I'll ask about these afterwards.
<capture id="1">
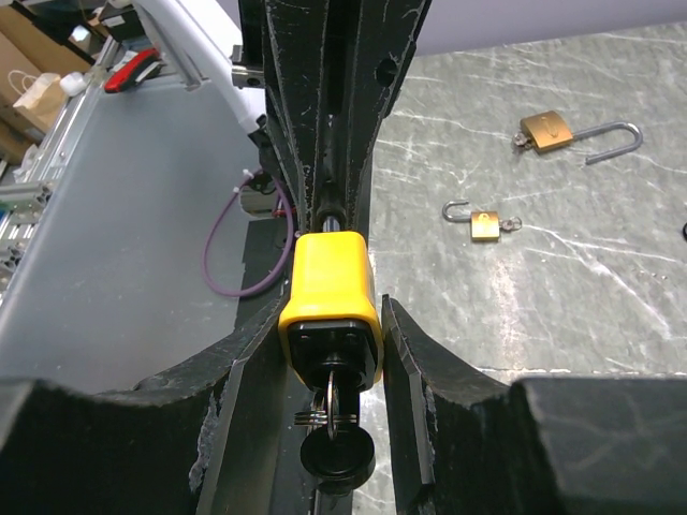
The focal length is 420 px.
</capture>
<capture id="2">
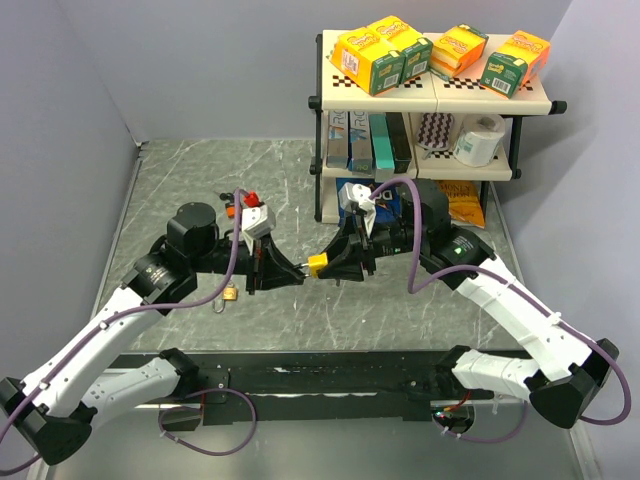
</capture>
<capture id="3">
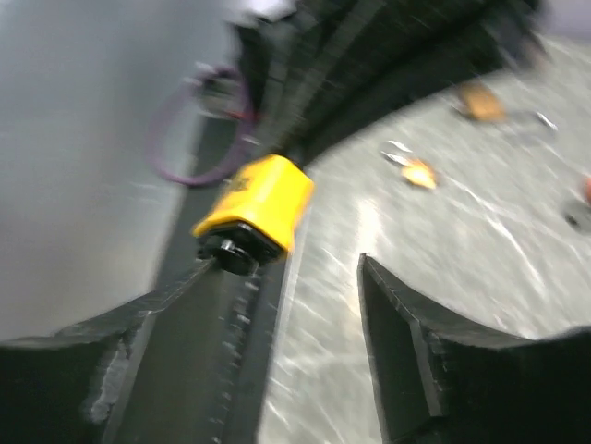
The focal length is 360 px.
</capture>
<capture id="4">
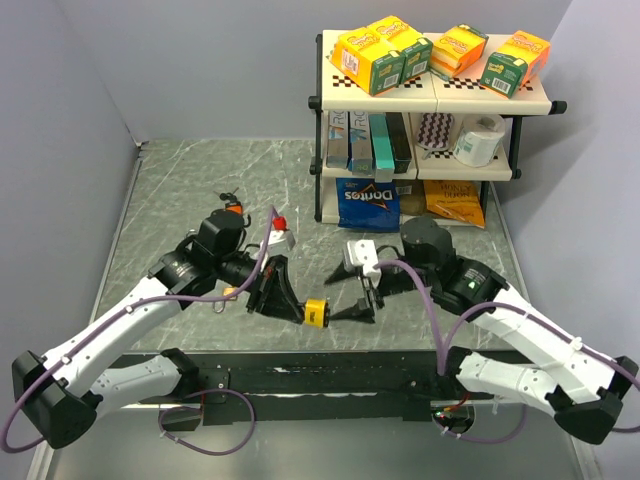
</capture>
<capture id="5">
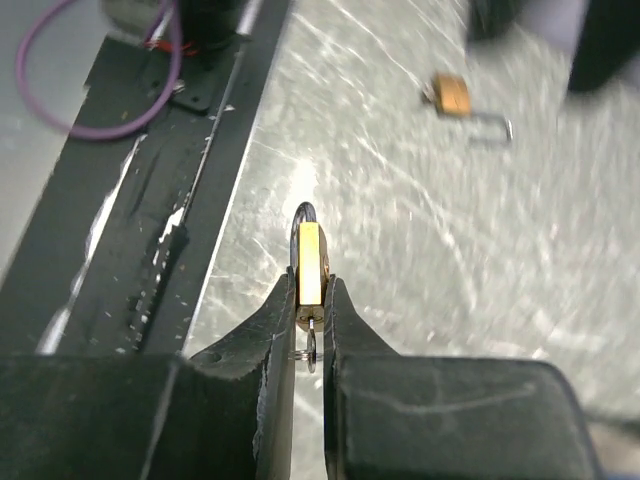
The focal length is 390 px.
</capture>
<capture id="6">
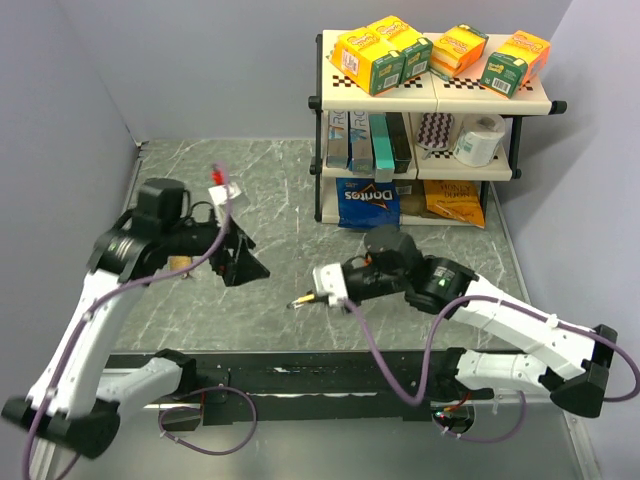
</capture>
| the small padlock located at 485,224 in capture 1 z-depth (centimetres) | 50.2 |
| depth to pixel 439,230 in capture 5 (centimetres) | 48.7 |
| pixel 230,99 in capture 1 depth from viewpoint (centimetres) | 45.0 |
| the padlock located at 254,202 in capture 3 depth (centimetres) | 13.3 |
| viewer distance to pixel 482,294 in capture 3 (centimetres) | 43.8 |
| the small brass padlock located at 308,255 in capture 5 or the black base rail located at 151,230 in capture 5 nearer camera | small brass padlock |
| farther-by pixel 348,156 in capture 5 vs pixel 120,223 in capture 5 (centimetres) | 10.3 |
